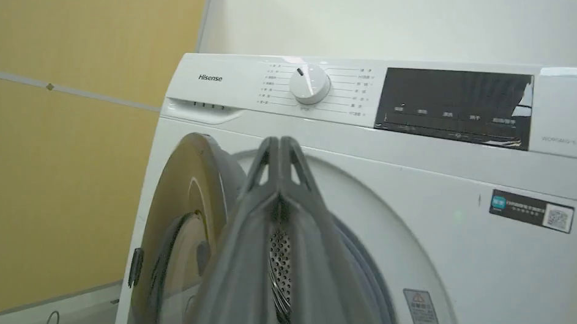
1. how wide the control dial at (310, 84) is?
0.062 m
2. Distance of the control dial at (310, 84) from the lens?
0.443 m
